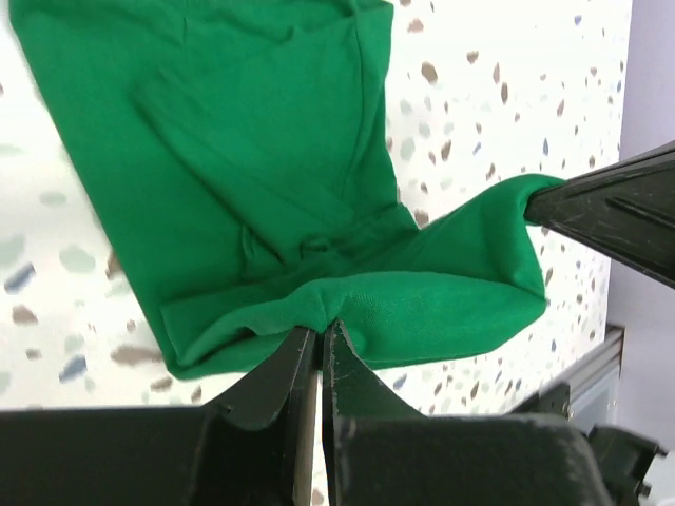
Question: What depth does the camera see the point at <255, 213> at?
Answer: 0.265 m.

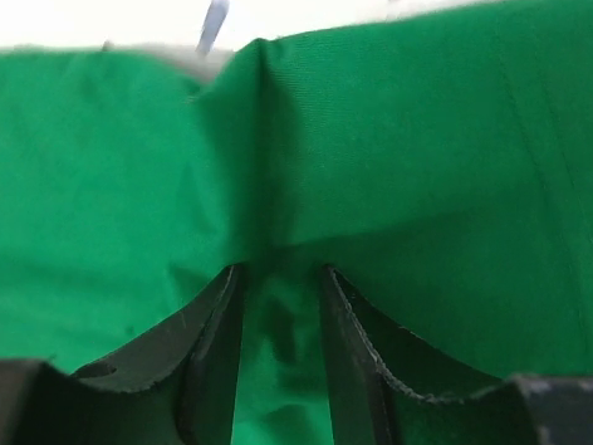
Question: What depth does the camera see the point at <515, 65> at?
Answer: 0.107 m.

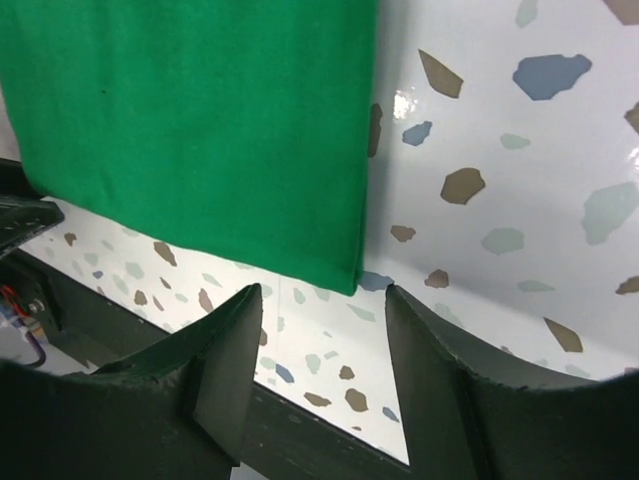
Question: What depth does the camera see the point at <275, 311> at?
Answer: 0.224 m.

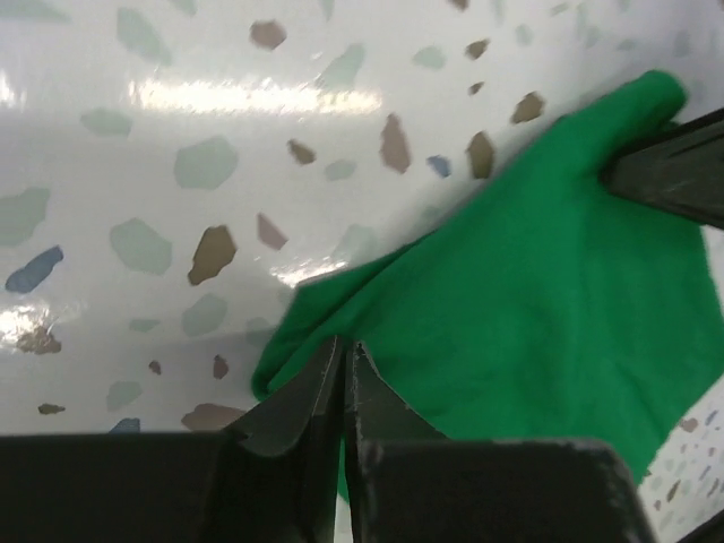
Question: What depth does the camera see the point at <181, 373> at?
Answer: 0.143 m.

